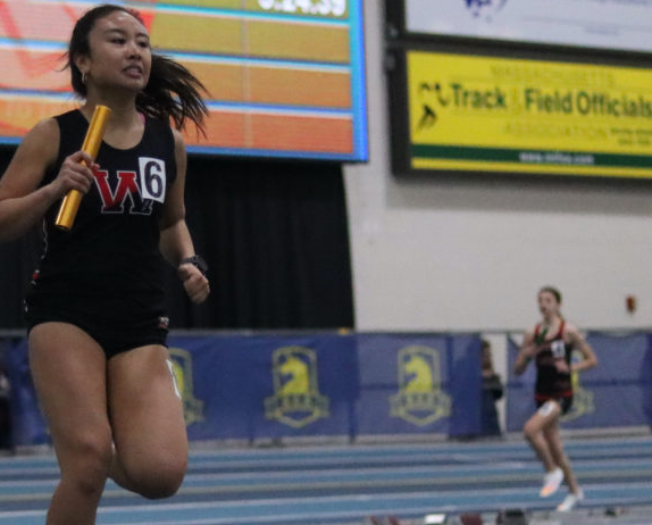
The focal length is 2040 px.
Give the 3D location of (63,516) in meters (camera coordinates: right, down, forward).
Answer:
(-0.84, 0.82, 6.52)

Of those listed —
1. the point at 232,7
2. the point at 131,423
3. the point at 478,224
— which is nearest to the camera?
the point at 131,423

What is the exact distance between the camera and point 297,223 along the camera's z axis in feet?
92.4

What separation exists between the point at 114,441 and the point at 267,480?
502 inches

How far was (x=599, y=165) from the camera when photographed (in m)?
31.0

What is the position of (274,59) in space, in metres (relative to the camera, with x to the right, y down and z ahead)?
(-0.65, -2.54, 25.45)

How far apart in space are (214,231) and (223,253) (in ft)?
1.40

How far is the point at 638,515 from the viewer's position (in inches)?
557

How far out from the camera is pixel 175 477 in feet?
21.0

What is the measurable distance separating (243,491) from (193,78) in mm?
10999

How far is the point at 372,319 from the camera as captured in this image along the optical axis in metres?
29.4

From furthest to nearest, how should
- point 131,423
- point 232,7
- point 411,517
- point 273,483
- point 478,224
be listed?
point 478,224
point 232,7
point 273,483
point 411,517
point 131,423

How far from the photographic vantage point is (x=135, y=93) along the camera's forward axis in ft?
22.3

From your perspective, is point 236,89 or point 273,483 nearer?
point 273,483

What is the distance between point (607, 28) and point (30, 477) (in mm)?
15071

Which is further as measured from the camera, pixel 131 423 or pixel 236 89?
pixel 236 89

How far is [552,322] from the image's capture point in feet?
57.9

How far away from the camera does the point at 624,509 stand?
14.4 meters

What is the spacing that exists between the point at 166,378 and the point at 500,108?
77.7 feet

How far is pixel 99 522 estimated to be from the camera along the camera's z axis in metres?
14.2

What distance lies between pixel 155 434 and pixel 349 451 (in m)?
17.6

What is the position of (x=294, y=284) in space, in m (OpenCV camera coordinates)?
(-0.43, 0.31, 28.32)
